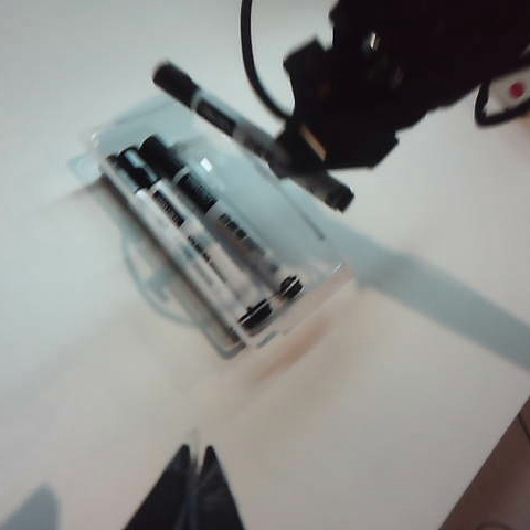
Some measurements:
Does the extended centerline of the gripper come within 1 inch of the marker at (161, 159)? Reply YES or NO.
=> NO
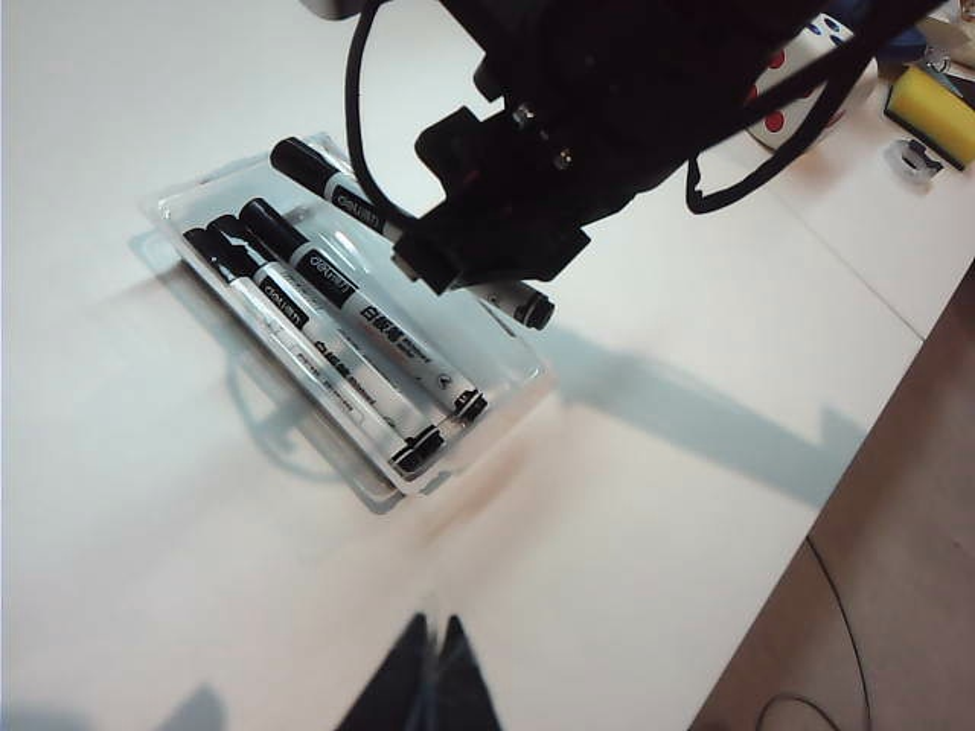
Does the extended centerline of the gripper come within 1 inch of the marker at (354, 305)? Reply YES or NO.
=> NO
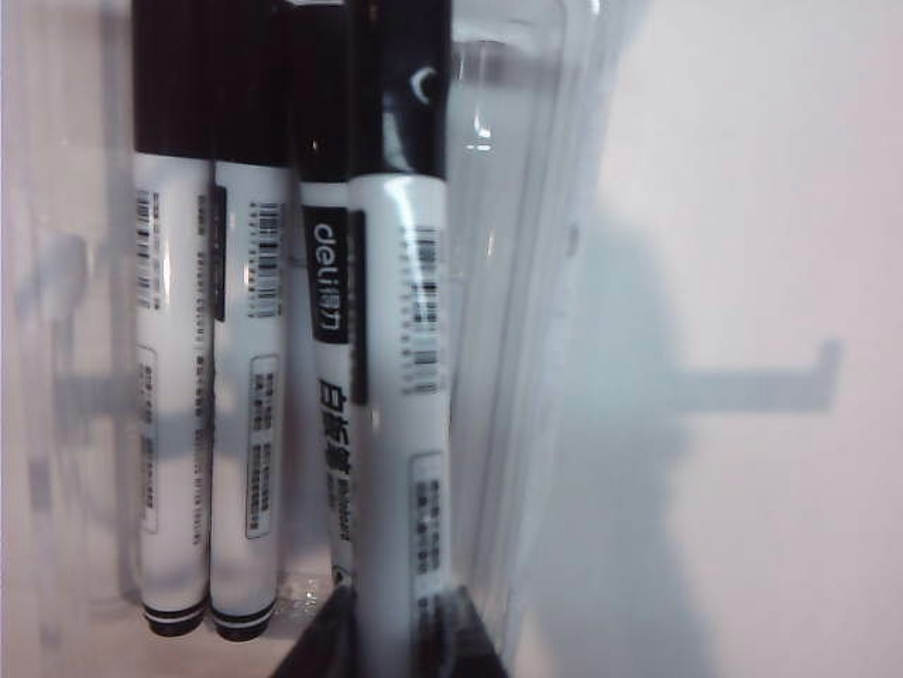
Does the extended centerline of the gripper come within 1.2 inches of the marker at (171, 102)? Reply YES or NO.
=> NO
